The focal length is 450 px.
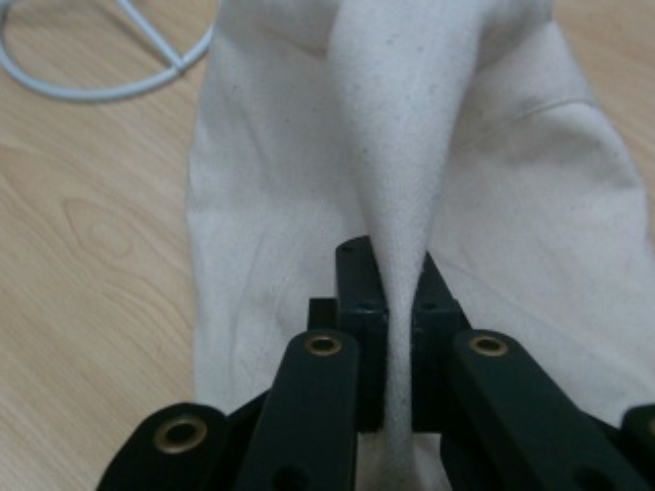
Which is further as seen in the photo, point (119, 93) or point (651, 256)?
point (119, 93)

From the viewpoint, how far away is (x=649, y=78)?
24.4 cm

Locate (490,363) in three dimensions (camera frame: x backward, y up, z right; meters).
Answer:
(-0.068, -0.018, 0.025)

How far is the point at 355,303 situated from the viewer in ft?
0.28

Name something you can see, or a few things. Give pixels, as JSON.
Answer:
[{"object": "cap", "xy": [396, 154]}]

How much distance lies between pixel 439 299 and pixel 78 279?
17.5cm

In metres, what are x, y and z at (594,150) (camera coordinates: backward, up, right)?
(-0.191, 0.042, 0.117)

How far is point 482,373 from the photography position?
0.07 metres

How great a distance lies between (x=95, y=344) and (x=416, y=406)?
15.6 centimetres

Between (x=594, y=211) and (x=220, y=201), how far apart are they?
0.546ft

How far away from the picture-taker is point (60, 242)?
0.21 m

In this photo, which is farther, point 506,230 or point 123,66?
point 123,66

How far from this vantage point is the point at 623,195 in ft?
0.63

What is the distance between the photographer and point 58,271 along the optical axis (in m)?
0.20

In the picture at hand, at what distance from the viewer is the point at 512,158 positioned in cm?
20.2

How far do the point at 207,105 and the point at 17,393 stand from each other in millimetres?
146

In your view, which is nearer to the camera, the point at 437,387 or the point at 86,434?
the point at 437,387

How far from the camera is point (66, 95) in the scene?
0.24 metres
